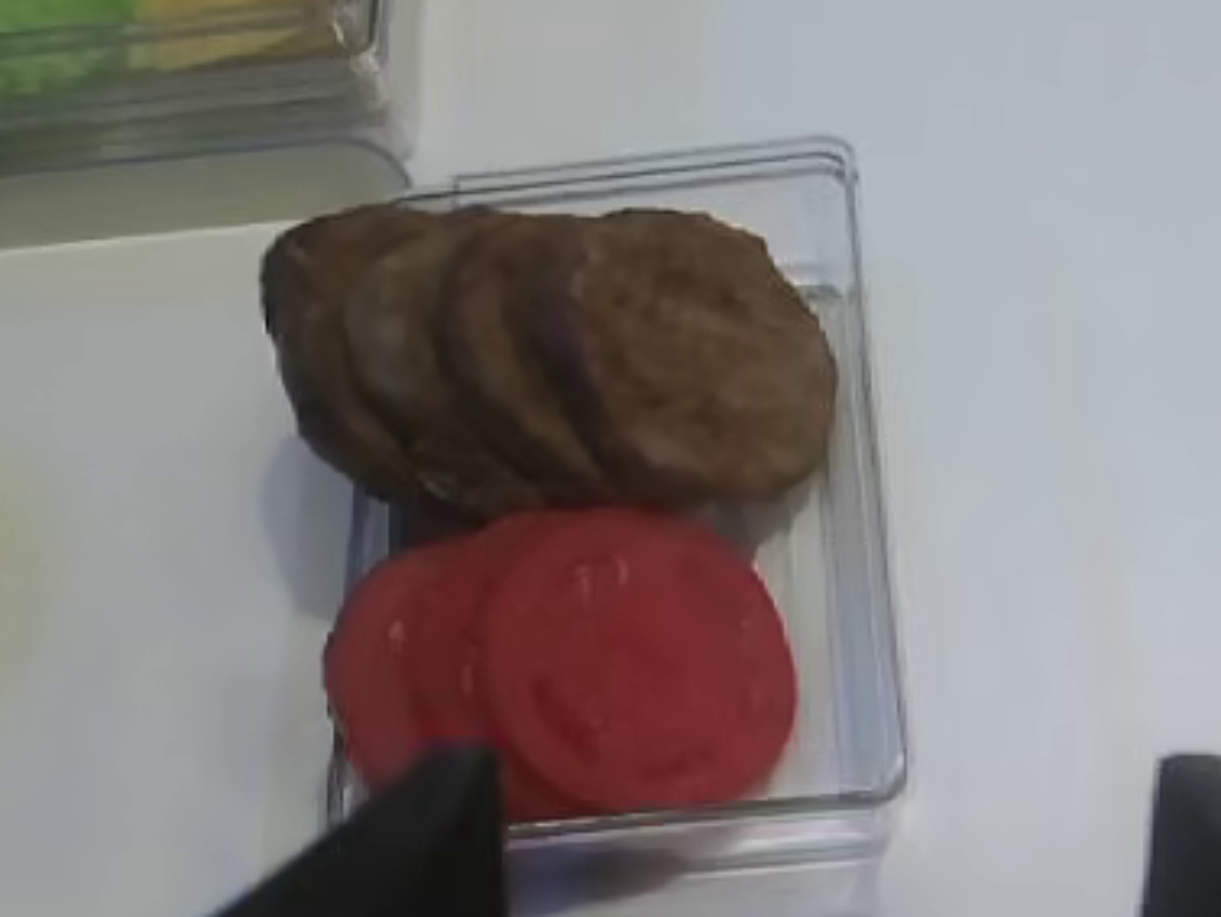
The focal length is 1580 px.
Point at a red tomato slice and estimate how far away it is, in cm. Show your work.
Position in the image: (642, 675)
Endpoints: (629, 515), (650, 805)
Span in pixels = √((650 − 629)² + (805 − 515)²) = 291 px
True span ≈ 7.4 cm
Depth = focal length × true span / span in pixels = 1580 × 7.4 / 291 = 40.2 cm
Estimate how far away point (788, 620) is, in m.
0.425
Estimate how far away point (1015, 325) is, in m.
0.464
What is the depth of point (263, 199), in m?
0.496
